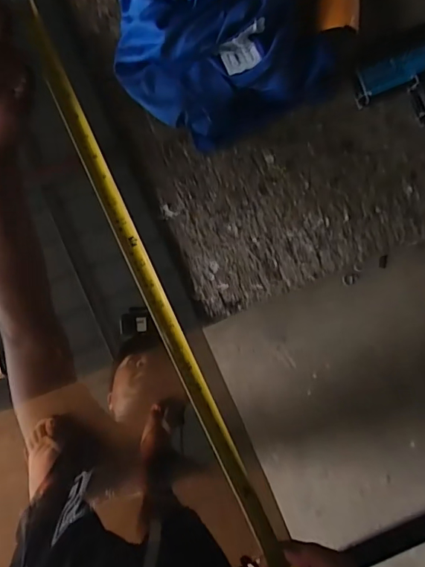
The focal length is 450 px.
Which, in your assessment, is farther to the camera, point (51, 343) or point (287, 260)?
point (51, 343)

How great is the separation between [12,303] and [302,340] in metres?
0.961

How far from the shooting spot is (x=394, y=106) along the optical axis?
0.576m

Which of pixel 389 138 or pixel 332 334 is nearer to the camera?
pixel 389 138

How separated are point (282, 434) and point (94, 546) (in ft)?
3.018

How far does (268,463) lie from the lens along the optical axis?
52.04 inches

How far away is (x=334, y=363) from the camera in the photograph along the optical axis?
4.577ft

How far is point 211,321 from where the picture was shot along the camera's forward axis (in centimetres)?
53.0

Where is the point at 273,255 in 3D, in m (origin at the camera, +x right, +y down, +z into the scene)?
(0.071, -0.033, 0.539)

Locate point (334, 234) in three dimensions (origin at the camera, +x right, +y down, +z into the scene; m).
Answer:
(0.144, -0.058, 0.553)

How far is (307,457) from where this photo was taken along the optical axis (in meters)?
1.361

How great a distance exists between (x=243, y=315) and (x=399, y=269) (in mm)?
494

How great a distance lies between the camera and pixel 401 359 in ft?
4.624

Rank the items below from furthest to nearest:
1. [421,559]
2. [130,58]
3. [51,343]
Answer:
1. [421,559]
2. [51,343]
3. [130,58]

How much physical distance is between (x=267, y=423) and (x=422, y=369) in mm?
493

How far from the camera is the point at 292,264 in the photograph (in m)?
0.542

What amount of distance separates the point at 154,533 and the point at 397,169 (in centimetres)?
53.4

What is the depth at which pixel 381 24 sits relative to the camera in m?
0.572

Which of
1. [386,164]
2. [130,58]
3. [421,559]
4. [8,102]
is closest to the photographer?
[130,58]

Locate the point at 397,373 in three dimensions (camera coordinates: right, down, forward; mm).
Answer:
(549, 270, 1412)

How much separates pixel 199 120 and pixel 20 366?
16.72 inches

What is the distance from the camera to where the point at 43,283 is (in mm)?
632
